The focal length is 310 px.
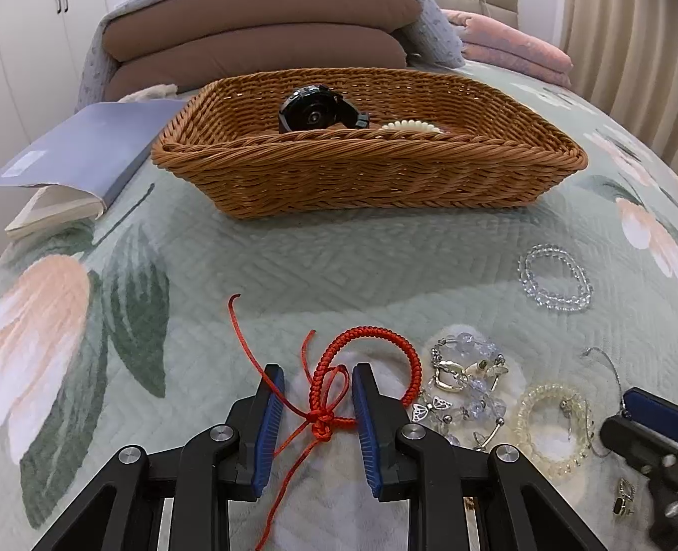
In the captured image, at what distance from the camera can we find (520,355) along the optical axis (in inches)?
5.11

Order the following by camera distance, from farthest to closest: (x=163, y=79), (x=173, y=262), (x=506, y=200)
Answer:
1. (x=163, y=79)
2. (x=506, y=200)
3. (x=173, y=262)

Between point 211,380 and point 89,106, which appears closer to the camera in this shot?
point 211,380

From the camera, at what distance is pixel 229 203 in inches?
6.65

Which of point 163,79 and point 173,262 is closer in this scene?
point 173,262

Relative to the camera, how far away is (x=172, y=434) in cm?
10.1

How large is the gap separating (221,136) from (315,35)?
41.3 centimetres

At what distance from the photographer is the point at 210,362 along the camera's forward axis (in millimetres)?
125

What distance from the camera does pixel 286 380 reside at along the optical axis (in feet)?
0.398

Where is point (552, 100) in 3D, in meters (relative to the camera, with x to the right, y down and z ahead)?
(0.602, -0.497, 0.610)

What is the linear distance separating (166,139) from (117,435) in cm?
15.2

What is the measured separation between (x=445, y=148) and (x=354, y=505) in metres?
0.157

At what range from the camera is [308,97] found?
7.54 inches

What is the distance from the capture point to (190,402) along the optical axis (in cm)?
11.2

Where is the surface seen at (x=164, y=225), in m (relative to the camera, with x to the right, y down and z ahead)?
(-0.118, -0.036, 0.186)

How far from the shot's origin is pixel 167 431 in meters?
0.102

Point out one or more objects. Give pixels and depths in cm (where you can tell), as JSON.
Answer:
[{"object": "red cord bracelet", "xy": [321, 426]}, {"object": "wicker basket", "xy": [368, 185], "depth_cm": 17.3}]

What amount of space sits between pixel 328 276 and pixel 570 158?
17.3 centimetres
